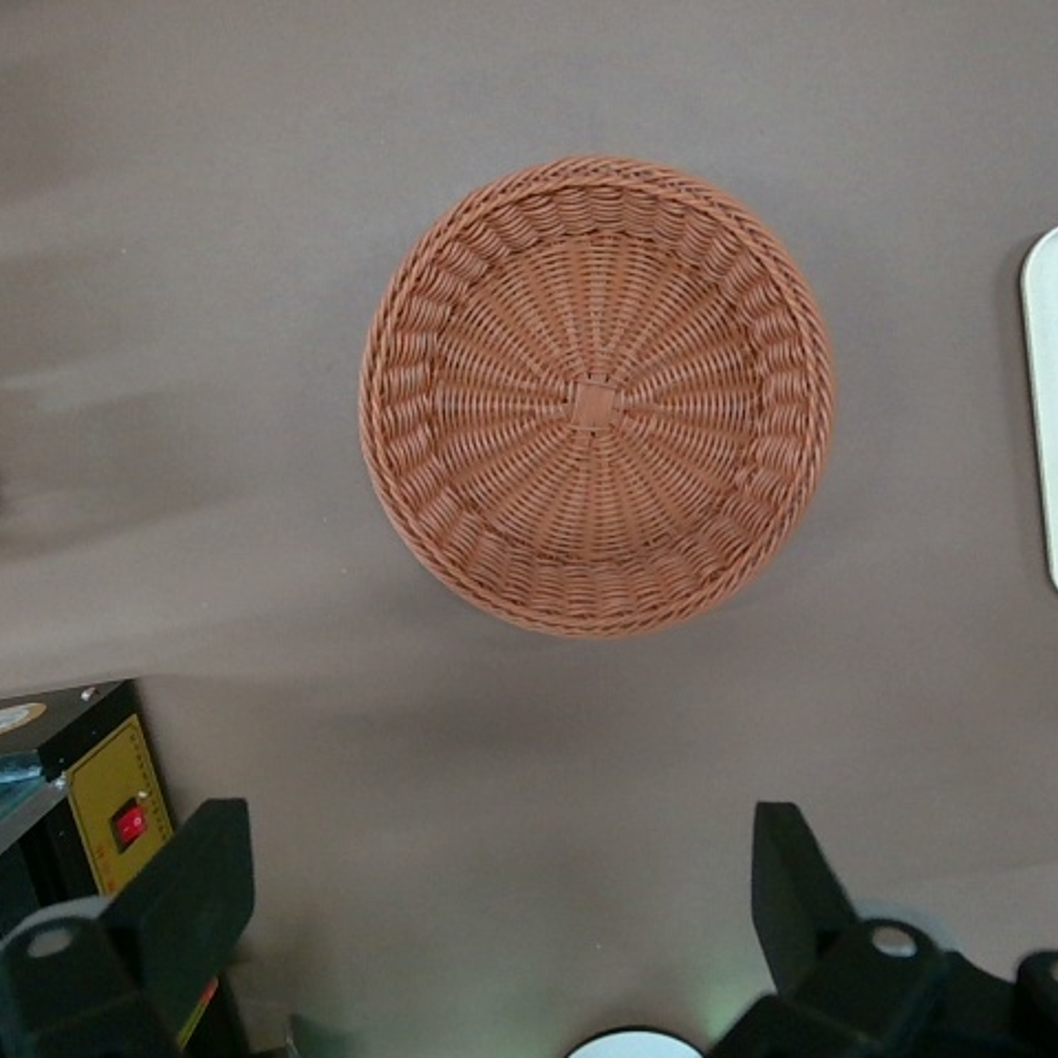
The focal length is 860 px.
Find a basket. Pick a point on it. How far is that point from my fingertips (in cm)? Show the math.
Where the fingertips would meet: at (509, 814), depth: about 16.3 cm
Basket: at (598, 369), depth: about 56.5 cm
Forward = object depth - fingertip depth = 56.5 - 16.3 = 40.2 cm
Right of the fingertips: about 2.9 cm
Down from the fingertips: about -16.5 cm
Distance = sqrt(forward^2 + right^2 + down^2) = sqrt(40.2^2 + 2.9^2 + (-16.5)^2) = 43.6 cm
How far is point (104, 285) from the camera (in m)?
0.56
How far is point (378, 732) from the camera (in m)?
0.63
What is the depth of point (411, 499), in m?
0.55
